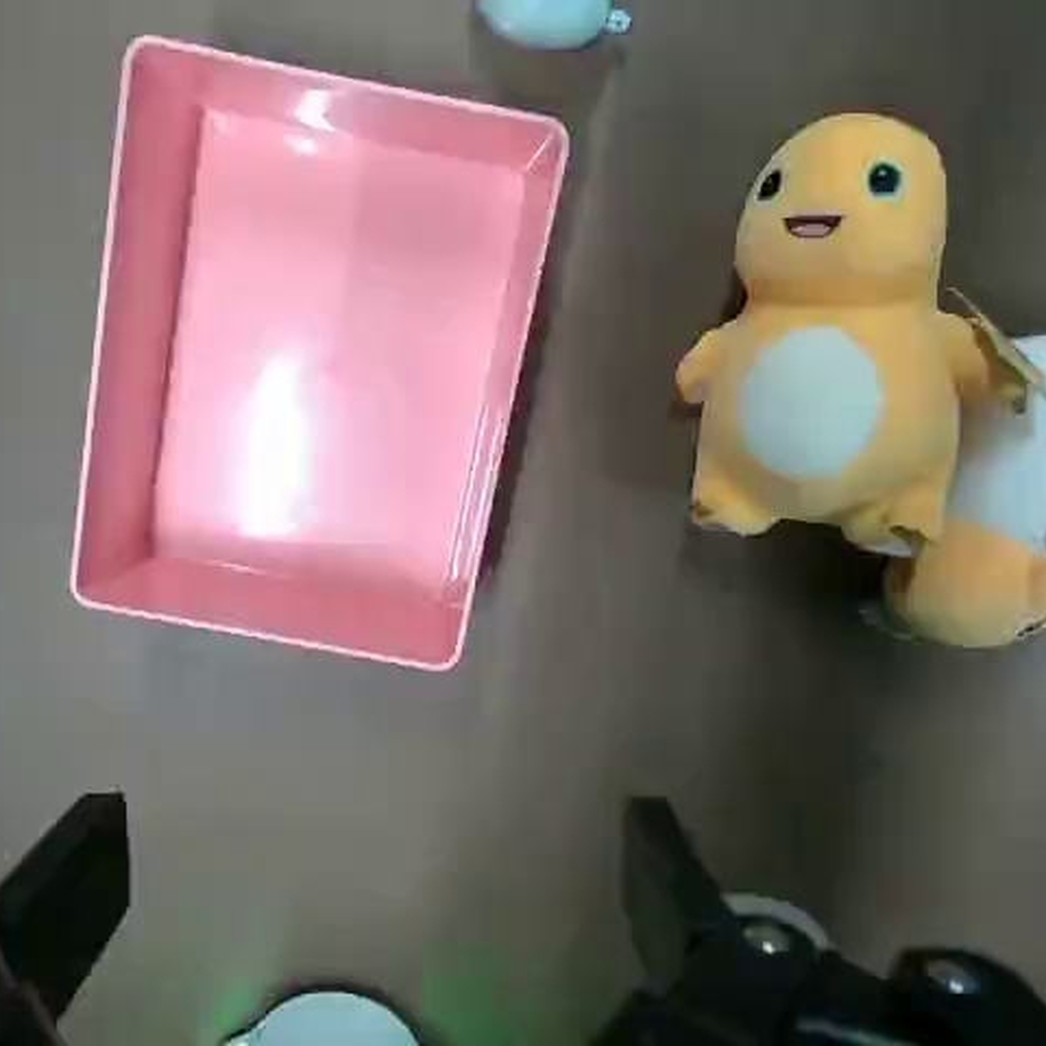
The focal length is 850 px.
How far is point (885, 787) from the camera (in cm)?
64.6
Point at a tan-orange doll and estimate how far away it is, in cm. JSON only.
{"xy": [831, 386], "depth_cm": 46.2}
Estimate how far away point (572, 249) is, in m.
0.56
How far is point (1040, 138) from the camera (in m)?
0.55
